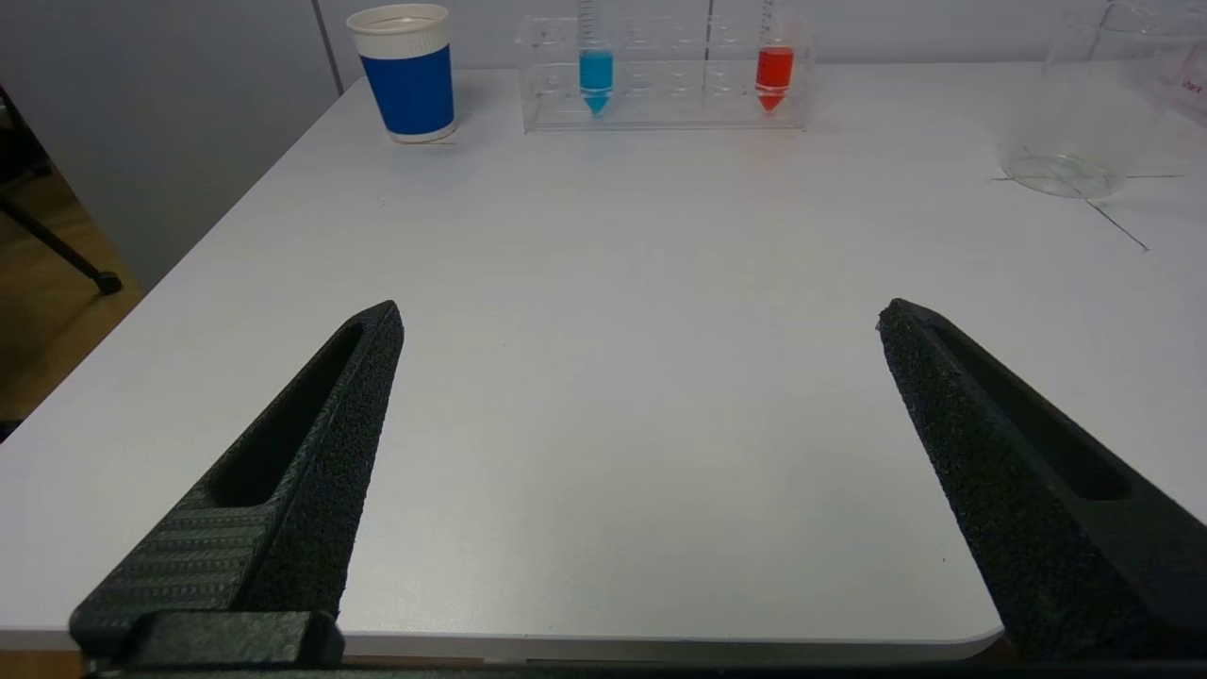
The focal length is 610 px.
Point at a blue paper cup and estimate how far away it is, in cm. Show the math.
Location: (400, 34)
Opposite edges: (368, 76), (451, 71)
Span in the image = √((451 - 368)² + (76 - 71)²) = 83 px
Real span ≈ 6.4 cm
Depth = focal length × real span / span in the image = 610 × 6.4 / 83 = 47.0 cm
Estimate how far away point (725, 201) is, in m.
0.426
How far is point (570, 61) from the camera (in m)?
0.518
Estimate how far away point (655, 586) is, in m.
0.217
